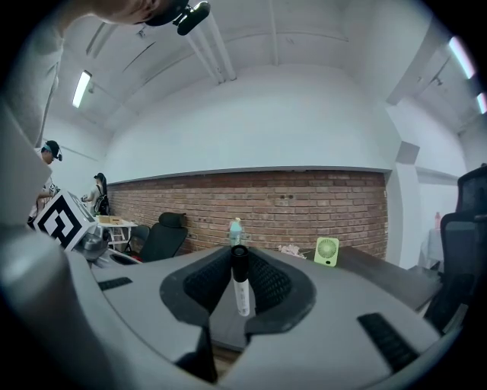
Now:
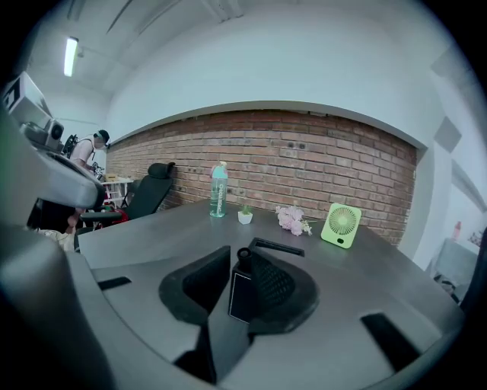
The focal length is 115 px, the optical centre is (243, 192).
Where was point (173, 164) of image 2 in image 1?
[184, 214]
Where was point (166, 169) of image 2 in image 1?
[180, 219]
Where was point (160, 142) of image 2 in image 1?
[168, 192]
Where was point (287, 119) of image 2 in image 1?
[277, 177]
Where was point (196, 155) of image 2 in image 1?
[206, 206]
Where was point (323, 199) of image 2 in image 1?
[312, 233]
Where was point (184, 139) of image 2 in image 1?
[193, 192]
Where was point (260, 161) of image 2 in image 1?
[261, 211]
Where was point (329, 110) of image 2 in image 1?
[307, 167]
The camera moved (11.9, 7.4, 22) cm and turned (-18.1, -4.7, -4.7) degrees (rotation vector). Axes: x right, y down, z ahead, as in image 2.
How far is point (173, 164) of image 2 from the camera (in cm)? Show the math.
Match in image 1: (184, 214)
Lens distortion: too large to triangulate
Depth by eye: about 92.0 cm
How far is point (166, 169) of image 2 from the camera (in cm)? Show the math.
Match in image 1: (180, 219)
Lens distortion: too large to triangulate
Depth by eye: about 83.5 cm
